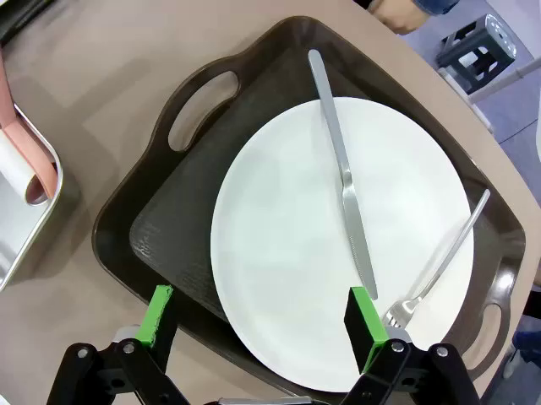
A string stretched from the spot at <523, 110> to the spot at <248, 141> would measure 229.3 centimeters.
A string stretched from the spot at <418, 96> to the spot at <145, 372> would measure 35.3 centimeters.
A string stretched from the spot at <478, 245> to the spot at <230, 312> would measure 28.4 centimeters.
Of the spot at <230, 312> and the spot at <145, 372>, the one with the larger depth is the spot at <230, 312>.
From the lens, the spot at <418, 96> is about 30.5 centimeters away.
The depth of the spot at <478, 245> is 29.8 centimeters.
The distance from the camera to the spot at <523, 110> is 153.8 centimeters.
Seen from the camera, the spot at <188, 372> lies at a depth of 22.1 centimeters.
